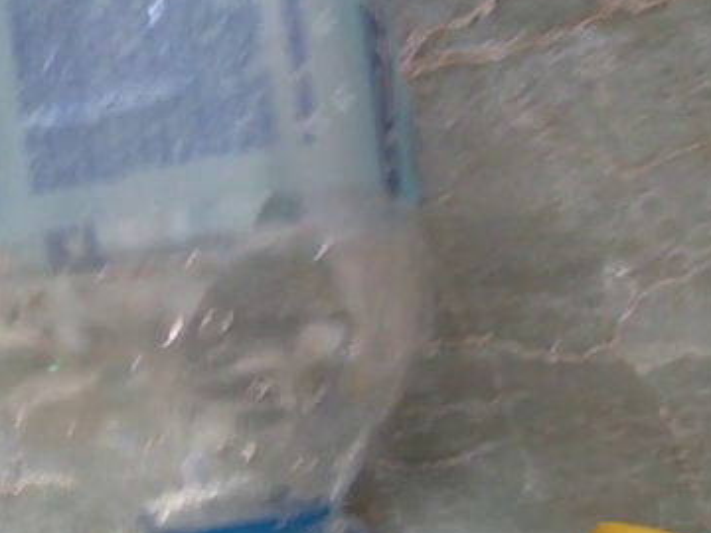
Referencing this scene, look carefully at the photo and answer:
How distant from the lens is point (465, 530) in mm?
130

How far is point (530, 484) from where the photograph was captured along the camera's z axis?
12.8 cm

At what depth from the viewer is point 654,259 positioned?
0.413ft

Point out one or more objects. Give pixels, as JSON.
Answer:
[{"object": "clear plastic bottle", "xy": [190, 180]}]

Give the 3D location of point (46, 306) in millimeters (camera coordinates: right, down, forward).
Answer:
(-33, 4, 80)

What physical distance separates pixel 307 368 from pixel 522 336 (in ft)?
0.177

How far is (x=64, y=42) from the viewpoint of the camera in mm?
81

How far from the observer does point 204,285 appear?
81 mm

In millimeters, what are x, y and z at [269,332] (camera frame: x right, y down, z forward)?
(-9, 7, 81)

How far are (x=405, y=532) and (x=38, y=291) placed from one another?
3.08 inches

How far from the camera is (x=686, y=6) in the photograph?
0.126m

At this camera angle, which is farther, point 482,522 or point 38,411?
point 482,522

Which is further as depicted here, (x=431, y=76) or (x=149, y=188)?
(x=431, y=76)

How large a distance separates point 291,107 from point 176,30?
0.015 metres

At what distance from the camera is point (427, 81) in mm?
132

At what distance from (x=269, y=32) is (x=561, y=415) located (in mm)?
79

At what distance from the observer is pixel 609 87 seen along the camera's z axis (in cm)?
12.7
